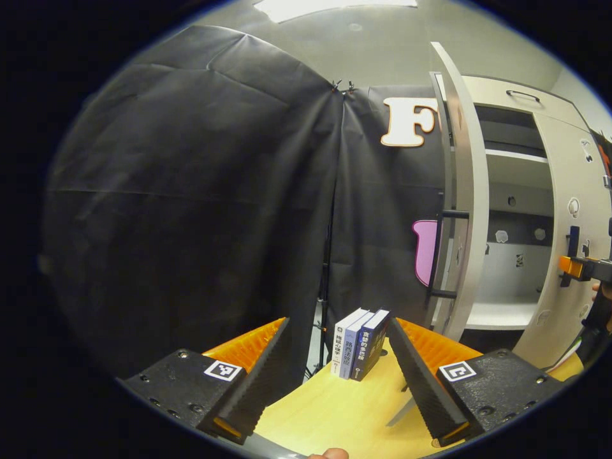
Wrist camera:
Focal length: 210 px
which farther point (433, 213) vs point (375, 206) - point (375, 206)
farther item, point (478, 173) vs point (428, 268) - point (428, 268)
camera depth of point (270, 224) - 56.6 cm
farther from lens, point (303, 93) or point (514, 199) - point (303, 93)
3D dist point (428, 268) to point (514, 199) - 43.8 cm
